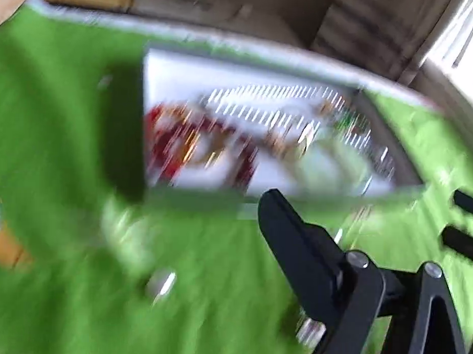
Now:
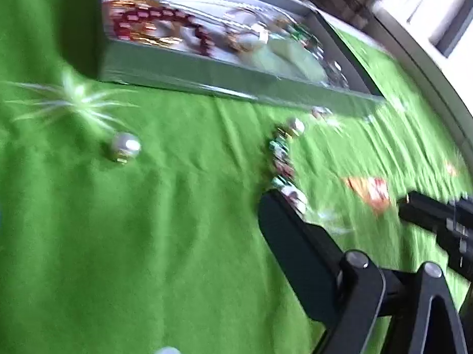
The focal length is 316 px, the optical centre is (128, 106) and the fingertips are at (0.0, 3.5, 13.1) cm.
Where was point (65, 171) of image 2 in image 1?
[103, 307]
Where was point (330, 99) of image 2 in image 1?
[372, 196]
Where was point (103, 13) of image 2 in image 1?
[144, 130]
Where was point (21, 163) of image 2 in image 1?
[63, 297]
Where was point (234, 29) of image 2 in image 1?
[278, 130]
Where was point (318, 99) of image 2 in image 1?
[360, 198]
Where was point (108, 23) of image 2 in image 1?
[149, 147]
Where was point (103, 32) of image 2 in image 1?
[144, 156]
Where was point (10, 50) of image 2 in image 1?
[53, 171]
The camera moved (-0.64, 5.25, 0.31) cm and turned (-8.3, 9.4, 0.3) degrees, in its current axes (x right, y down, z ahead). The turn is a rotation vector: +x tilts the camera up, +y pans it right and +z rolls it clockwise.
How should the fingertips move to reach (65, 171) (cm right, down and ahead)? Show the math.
Match in image 1: (103, 307)
Lens distortion: too large to triangulate
Depth ≈ 14.5 cm
Right of the camera ≈ -3.0 cm
Down from the camera ≈ 3.1 cm
From the fingertips = (right, down, depth) - fingertips = (-3.0, 3.1, 14.5) - (0.0, 3.5, 13.1) = (-3.0, -0.4, 1.4) cm
Would the fingertips close on that exact spot? no
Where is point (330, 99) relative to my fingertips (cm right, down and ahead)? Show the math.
Match in image 1: (372, 196)
Lens distortion: too large to triangulate
Depth ≈ 23.1 cm
Right of the camera ≈ 17.3 cm
Down from the camera ≈ -0.6 cm
From the fingertips = (right, down, depth) - fingertips = (17.3, -0.6, 23.1) - (0.0, 3.5, 13.1) = (17.3, -4.1, 10.0) cm
Would the fingertips close on that exact spot? no
